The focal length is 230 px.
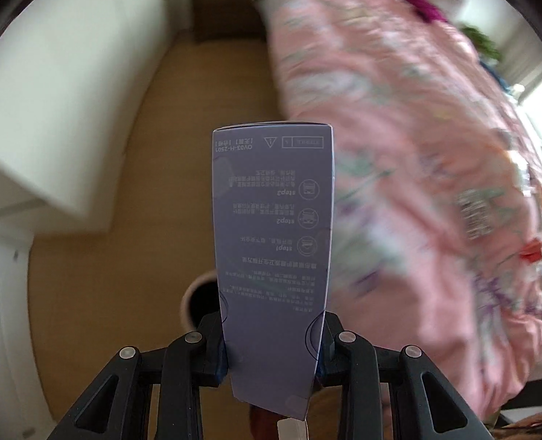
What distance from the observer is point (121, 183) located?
0.74m

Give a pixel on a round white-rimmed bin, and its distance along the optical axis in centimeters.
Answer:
(197, 303), 47.0 centimeters

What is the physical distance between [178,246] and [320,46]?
70.5 cm

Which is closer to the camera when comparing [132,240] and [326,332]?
[326,332]

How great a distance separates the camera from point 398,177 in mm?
276

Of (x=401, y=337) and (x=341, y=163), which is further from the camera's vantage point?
(x=341, y=163)

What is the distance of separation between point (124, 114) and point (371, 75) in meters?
0.90

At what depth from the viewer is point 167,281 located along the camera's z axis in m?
0.66

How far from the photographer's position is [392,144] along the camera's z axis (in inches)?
11.39

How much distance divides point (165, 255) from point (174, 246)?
4.2 centimetres

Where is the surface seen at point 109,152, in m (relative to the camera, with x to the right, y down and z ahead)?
(-0.595, -0.265, 0.653)

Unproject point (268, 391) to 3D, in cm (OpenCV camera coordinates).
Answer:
(-0.1, 7.4, 7.7)

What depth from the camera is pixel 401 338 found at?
166 mm

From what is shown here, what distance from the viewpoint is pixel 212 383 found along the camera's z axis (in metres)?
0.06

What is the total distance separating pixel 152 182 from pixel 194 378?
33.01 inches

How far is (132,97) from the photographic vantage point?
0.76 metres

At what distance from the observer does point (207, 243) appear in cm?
71.5

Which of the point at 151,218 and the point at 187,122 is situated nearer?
the point at 151,218

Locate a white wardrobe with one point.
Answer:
(48,92)

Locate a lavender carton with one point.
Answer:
[272, 238]
